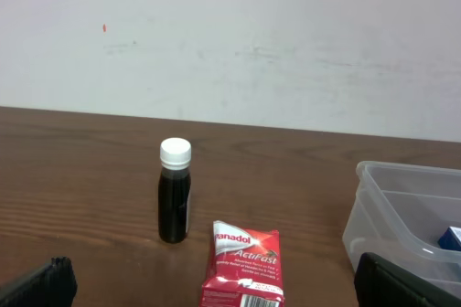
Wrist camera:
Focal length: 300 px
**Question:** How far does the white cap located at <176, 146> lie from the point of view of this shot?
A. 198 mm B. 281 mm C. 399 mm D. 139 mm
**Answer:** B

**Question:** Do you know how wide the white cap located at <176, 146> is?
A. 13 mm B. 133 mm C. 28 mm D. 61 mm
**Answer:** C

